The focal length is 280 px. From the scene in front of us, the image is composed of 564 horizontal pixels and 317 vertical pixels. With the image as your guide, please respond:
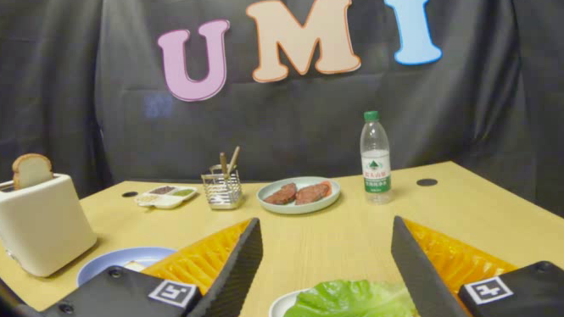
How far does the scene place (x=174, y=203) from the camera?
73.1 cm

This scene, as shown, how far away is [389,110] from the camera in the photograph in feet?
2.845

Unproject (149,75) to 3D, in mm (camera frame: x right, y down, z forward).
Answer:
(-552, -350, 995)

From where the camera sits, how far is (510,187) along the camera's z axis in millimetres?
807

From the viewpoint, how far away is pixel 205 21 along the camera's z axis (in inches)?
35.85

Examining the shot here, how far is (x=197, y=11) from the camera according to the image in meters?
0.905

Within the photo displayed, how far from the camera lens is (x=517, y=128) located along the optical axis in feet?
2.445

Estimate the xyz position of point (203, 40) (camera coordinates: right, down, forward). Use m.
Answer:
(-0.317, -0.489, 0.932)

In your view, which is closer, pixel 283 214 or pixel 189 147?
pixel 283 214

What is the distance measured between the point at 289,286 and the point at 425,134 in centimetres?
72.2

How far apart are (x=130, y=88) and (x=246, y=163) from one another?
612mm

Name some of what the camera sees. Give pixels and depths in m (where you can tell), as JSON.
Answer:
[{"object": "cream toaster", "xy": [38, 223]}, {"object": "leafy greens", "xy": [349, 314], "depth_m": 0.259}, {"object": "wooden table", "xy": [328, 239], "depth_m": 0.482}, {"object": "blue plate", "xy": [116, 258]}]

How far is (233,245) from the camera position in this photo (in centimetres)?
12.5

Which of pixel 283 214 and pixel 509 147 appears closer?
pixel 283 214

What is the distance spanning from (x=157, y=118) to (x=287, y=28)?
642 millimetres

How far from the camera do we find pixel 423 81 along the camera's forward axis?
811 millimetres

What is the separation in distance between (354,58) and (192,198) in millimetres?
735

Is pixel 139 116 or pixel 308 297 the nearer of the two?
pixel 308 297
